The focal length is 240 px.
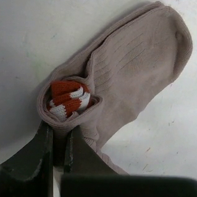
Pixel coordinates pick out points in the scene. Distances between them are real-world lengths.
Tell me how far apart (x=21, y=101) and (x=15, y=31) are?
4.2cm

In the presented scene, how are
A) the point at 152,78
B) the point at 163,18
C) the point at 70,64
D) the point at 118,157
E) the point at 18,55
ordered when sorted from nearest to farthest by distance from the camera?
1. the point at 18,55
2. the point at 70,64
3. the point at 163,18
4. the point at 152,78
5. the point at 118,157

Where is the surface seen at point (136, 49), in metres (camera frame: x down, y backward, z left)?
(-0.035, -0.177, -0.027)

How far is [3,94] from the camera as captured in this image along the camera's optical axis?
131 mm

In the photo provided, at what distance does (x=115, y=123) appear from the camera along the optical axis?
196 mm

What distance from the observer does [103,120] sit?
0.600ft

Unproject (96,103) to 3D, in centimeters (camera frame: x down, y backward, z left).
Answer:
(0.3, -15.1, 0.1)

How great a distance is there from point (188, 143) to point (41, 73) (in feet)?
0.830

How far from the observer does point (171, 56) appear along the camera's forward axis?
0.652ft

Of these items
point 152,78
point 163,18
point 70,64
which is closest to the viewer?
point 70,64

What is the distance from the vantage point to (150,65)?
189mm

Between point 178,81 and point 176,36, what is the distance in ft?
0.208

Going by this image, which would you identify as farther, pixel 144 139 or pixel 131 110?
pixel 144 139

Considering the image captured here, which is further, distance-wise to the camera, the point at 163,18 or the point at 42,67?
the point at 163,18

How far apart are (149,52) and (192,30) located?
6.3 cm

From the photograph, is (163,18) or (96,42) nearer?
(96,42)

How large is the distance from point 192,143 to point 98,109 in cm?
23.5

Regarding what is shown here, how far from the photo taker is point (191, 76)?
0.843 ft

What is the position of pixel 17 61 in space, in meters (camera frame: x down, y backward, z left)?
(-0.020, -0.128, 0.044)

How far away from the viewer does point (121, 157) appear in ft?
0.793

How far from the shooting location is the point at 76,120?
134 mm

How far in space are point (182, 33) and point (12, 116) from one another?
141 millimetres

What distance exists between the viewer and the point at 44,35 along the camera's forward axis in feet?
0.431
